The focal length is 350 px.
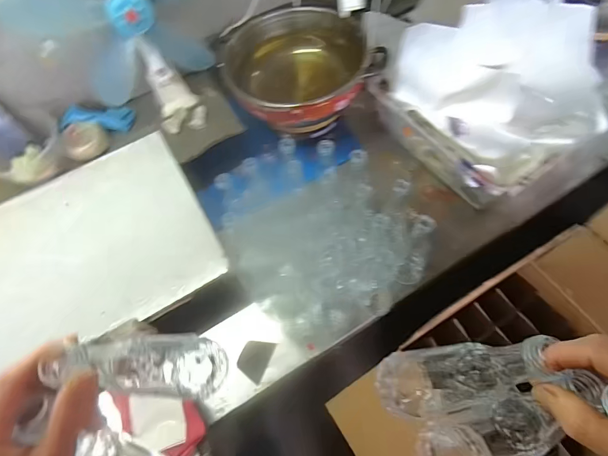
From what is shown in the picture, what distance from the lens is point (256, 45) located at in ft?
2.847

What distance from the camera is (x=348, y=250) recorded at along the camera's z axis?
0.709m

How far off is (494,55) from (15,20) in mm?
943

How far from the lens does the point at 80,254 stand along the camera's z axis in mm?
677

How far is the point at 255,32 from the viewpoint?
0.854 meters

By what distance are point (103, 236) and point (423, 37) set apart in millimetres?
756

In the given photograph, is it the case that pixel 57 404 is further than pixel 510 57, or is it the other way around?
pixel 510 57

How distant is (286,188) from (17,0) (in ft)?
1.958

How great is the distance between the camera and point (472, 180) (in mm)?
725

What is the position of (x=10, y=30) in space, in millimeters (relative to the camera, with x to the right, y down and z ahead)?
(-558, -376, 685)

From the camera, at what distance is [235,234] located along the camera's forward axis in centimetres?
69.6

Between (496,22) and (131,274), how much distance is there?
88.0 centimetres

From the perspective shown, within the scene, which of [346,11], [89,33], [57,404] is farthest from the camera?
[89,33]

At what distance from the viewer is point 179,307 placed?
673 mm

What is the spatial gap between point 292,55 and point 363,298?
61.2cm

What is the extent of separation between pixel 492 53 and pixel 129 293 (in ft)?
2.860

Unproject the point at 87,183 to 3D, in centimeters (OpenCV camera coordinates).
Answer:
(-45.1, -9.3, 74.6)

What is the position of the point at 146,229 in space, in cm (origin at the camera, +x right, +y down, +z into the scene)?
(-30.4, 0.2, 69.1)

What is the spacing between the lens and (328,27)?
2.733 ft

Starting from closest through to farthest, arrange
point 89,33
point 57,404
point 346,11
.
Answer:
point 57,404
point 346,11
point 89,33

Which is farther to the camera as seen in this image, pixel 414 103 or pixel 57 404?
pixel 414 103

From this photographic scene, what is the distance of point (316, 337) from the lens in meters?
0.716

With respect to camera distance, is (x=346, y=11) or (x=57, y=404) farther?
(x=346, y=11)
